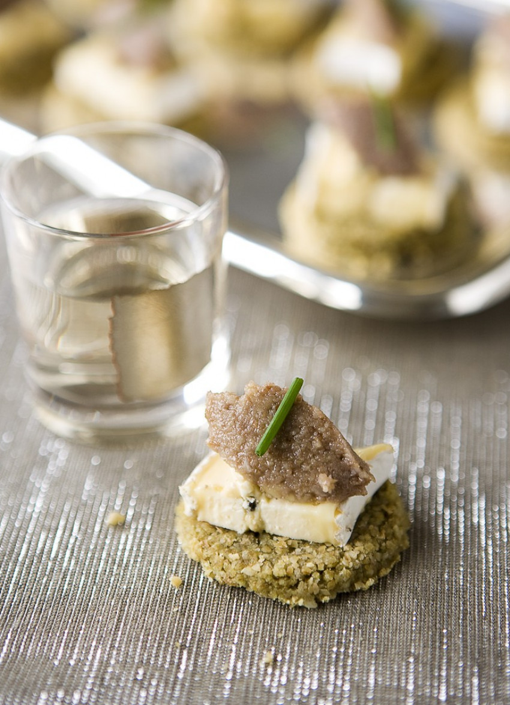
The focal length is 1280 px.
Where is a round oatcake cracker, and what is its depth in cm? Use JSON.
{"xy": [302, 558], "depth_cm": 27.8}
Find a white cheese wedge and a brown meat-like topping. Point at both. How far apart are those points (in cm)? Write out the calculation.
White cheese wedge: pixel (274, 513), depth ≈ 28.0 cm
Brown meat-like topping: pixel (291, 448), depth ≈ 27.6 cm
Difference in the image plane ≈ 1.5 cm
Depth difference = 28.0 − 27.6 = 0.4 cm
Distance = √(difference in the image plane² + depth difference²) = √(1.5² + 0.4²) = 1.6 cm
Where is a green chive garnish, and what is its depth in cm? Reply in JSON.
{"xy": [279, 416], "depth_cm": 27.4}
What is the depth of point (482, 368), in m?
0.352
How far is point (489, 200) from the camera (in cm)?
40.8
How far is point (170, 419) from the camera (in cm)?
32.6
